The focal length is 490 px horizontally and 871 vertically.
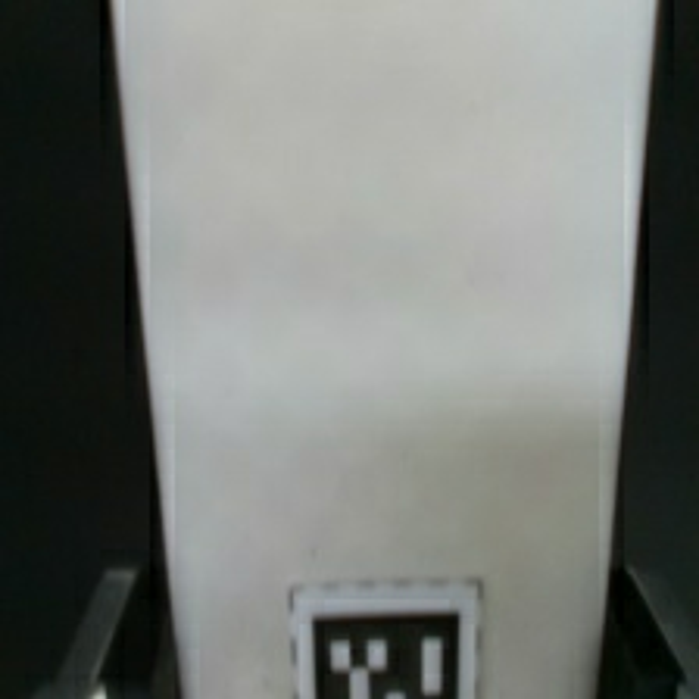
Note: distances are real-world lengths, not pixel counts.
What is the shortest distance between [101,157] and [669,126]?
0.248m

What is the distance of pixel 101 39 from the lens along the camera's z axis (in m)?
0.205

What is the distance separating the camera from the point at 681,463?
0.245 m

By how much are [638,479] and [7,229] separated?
30.4 cm

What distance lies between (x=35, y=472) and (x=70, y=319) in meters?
0.050

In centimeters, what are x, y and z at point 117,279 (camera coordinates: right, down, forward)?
(-10.8, -1.6, 22.4)

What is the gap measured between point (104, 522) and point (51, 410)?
39 mm

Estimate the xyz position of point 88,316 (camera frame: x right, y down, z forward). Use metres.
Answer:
(-0.122, -0.007, 0.228)

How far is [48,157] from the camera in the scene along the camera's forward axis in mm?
216

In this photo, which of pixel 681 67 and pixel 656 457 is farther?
pixel 656 457

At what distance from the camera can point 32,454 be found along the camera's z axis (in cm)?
24.1

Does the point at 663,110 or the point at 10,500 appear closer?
the point at 663,110

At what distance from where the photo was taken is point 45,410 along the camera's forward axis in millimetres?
236

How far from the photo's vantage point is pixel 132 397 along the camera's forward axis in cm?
23.4

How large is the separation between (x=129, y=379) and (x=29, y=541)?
77mm

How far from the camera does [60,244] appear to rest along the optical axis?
0.223 meters

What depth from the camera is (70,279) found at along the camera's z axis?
0.225 metres

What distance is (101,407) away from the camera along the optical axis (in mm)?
235

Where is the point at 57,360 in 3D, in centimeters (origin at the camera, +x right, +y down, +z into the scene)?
(-13.9, 0.4, 23.2)

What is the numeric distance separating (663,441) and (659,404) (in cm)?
1.2
